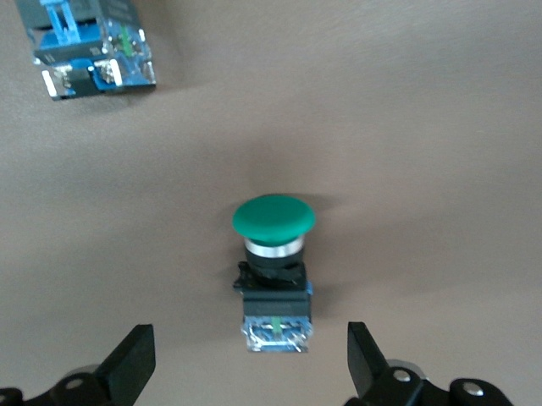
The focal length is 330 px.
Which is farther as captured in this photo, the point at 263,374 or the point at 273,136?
the point at 263,374

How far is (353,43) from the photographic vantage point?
0.472 ft

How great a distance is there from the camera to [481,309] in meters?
0.193

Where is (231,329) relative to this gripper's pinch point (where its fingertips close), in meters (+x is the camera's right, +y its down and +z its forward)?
(-0.016, 0.014, 0.038)

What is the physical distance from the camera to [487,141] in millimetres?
158

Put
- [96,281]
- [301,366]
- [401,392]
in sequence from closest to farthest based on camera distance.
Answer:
[401,392]
[96,281]
[301,366]

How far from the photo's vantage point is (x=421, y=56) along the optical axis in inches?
5.71

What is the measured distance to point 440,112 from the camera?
0.504ft

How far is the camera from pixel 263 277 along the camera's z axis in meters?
0.161

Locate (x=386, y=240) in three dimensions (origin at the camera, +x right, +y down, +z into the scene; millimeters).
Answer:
(61, 19, 178)

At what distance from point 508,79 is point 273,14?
0.361 feet

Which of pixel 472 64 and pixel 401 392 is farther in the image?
pixel 472 64

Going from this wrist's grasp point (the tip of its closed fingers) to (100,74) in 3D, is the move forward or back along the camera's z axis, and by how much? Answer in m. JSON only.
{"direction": "back", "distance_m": 0.041}

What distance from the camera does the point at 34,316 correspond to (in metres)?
0.201

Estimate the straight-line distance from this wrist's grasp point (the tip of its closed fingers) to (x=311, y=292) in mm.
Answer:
36

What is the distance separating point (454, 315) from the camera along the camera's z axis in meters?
0.195

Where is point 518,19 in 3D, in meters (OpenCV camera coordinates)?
(0.105, -0.080, 0.139)

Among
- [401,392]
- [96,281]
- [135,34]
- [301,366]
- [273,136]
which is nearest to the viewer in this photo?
[401,392]

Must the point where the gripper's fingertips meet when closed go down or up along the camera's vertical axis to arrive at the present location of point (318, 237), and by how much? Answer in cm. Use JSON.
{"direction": "up", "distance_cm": 4.6}

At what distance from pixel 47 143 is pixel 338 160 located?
0.476 ft

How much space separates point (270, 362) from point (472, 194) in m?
0.155

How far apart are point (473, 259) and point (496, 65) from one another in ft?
0.327

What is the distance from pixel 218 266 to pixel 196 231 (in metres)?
0.024

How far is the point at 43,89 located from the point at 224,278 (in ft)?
0.430

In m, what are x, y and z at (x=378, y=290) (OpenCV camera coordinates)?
(0.061, 0.049, 0.190)

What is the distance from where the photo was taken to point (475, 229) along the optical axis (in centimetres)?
17.5

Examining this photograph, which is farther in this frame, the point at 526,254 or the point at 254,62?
the point at 526,254
